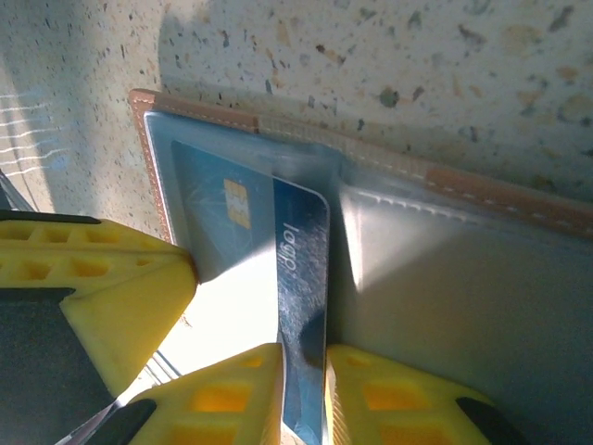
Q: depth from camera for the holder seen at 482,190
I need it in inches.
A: 2.2in.
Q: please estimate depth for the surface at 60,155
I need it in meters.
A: 0.234m.
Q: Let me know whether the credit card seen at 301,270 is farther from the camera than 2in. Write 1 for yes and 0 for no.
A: 1
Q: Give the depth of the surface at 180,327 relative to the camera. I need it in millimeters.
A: 178mm.
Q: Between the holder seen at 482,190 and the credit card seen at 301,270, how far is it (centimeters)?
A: 3.9cm.
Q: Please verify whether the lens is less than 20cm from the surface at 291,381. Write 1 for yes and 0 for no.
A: 1
